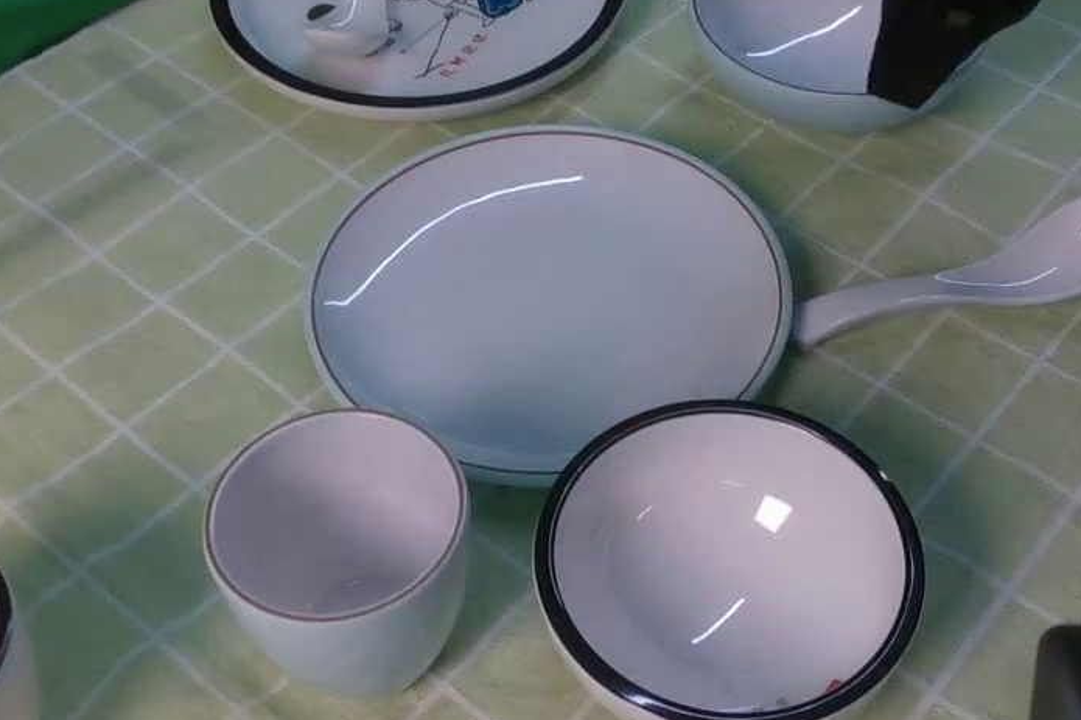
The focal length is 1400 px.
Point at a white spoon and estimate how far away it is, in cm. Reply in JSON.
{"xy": [1074, 251], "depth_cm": 53.2}
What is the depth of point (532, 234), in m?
0.55
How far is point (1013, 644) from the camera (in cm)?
44.6
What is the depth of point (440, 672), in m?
0.44
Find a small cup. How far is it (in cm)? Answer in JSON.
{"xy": [341, 495], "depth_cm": 43.0}
